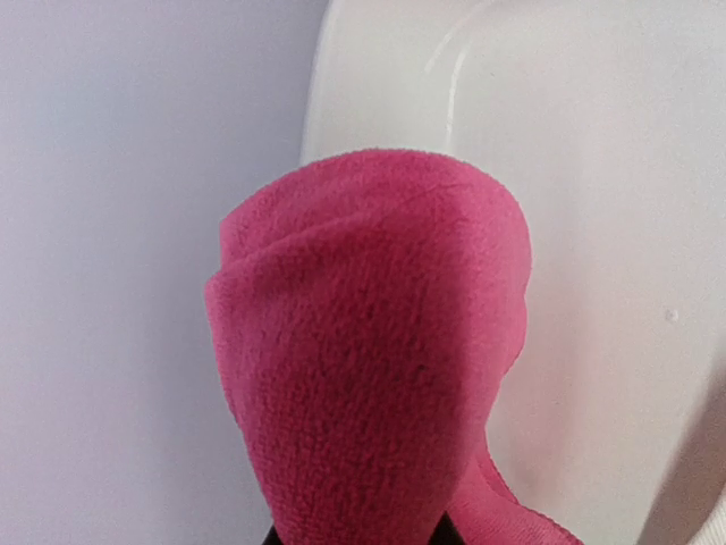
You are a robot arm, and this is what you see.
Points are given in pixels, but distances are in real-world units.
The spot at pixel column 335, row 313 and the spot at pixel column 548, row 127 are 0.16 m apart.
The spot at pixel column 506, row 154 has a depth from the camera of 0.18 m.
The direct distance between the spot at pixel column 170, row 153 and the spot at pixel column 85, row 31 works out to 0.11 m.
In the real scene, the spot at pixel column 276, row 408 and the spot at pixel column 506, row 154 are separated by 0.17 m, point to point.
Depth comparison of the spot at pixel column 335, row 313 and the spot at pixel column 170, row 153: the farther is the spot at pixel column 170, row 153.
The spot at pixel column 85, row 31 is at a depth of 0.18 m.
The distance from the camera to the spot at pixel column 276, row 408 is 0.06 m.
